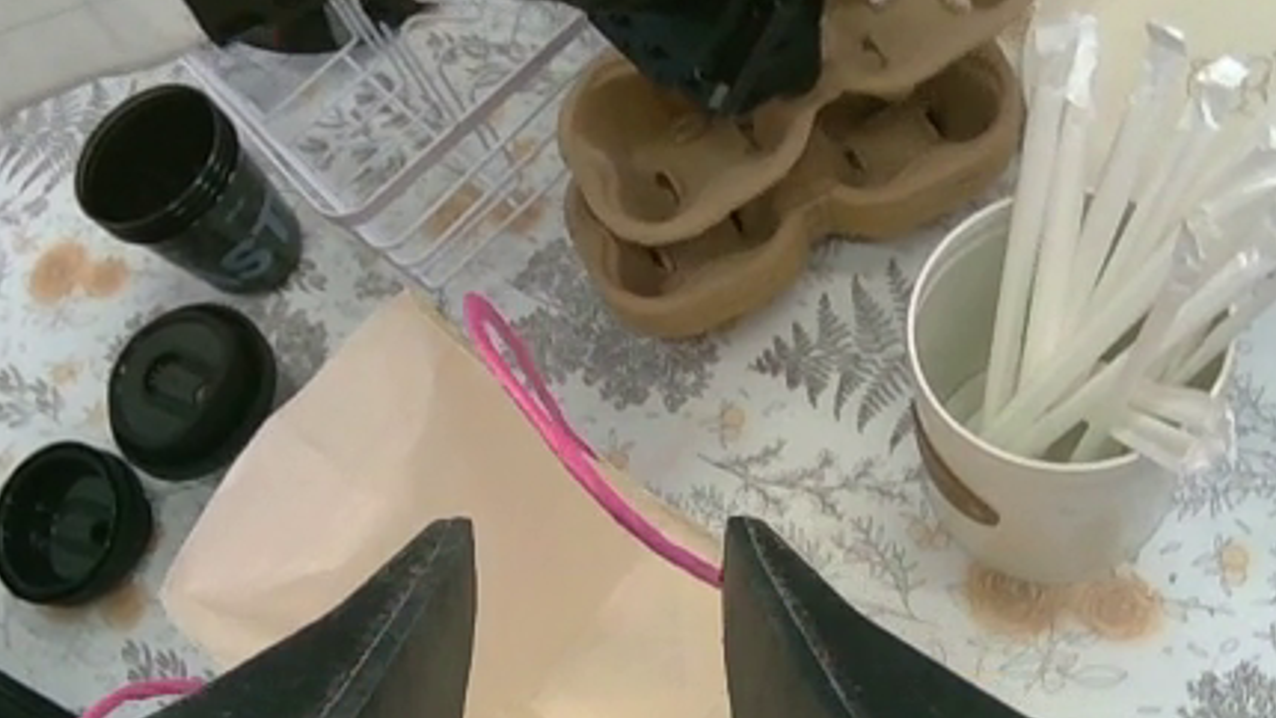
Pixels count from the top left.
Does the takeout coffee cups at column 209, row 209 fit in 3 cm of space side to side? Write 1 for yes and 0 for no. 0
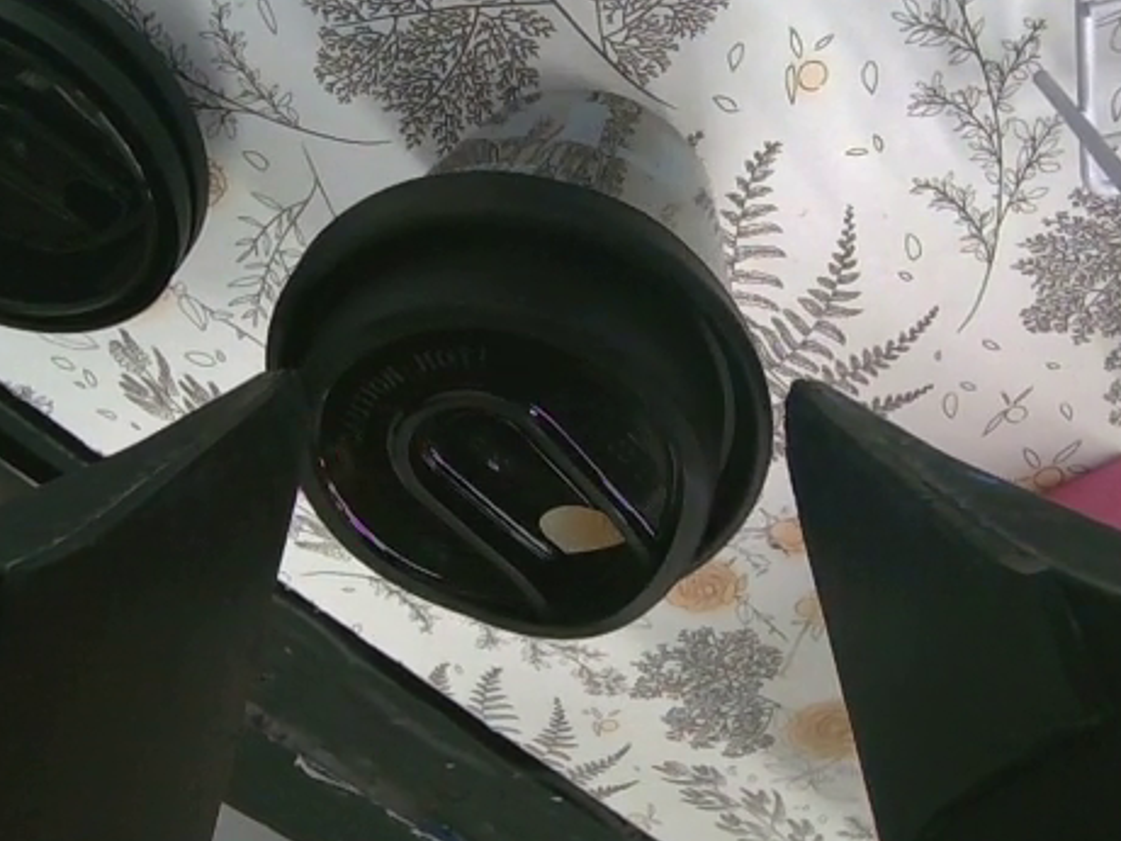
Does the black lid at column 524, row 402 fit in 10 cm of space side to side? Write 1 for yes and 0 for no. 1
